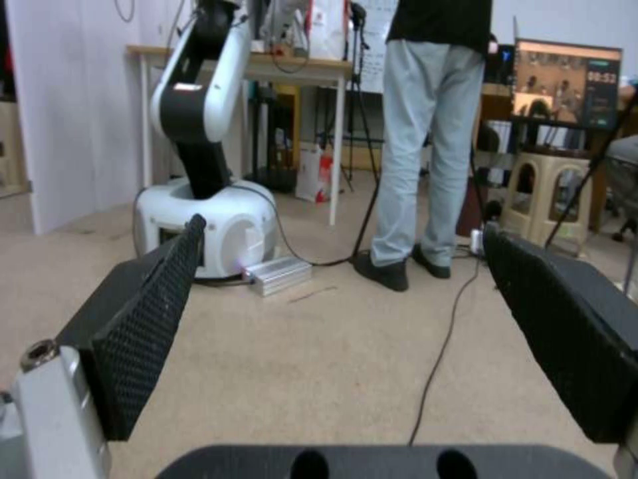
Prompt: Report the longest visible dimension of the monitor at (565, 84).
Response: 51.3 centimeters

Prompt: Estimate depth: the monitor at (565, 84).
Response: 163.5 centimeters

